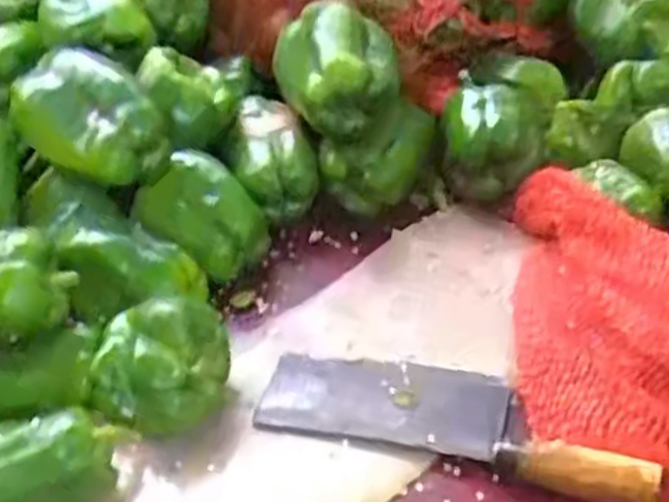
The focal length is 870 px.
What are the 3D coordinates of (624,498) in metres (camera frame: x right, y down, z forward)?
(0.173, 0.148, 0.516)

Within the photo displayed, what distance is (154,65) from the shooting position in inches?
29.03

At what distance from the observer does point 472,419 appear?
22.95 inches

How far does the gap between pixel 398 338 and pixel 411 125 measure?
19.2 cm

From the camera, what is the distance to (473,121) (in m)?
0.76

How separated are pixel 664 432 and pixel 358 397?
194 millimetres

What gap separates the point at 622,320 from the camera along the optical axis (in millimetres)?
583

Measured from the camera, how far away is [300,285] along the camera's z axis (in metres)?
0.71

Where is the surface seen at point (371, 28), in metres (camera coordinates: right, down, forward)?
(0.030, -0.183, 0.739)

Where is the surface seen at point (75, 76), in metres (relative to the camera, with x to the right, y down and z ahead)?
(-0.195, -0.130, 0.664)

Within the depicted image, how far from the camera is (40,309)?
0.58 meters

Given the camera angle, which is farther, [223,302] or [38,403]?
[223,302]

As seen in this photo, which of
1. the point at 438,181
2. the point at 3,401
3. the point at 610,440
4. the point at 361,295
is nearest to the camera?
the point at 610,440

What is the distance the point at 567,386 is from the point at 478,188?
27.0 centimetres

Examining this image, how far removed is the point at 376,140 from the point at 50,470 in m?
0.38

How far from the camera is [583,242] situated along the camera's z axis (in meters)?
0.65

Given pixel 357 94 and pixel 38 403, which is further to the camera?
pixel 357 94

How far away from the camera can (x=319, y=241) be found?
0.74m

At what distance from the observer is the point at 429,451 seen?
563 mm

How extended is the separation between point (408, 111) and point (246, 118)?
0.15m

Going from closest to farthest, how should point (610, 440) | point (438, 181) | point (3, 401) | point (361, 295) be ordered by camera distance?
point (610, 440), point (3, 401), point (361, 295), point (438, 181)

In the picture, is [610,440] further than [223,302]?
No

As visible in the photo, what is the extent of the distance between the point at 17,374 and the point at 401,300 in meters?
0.29
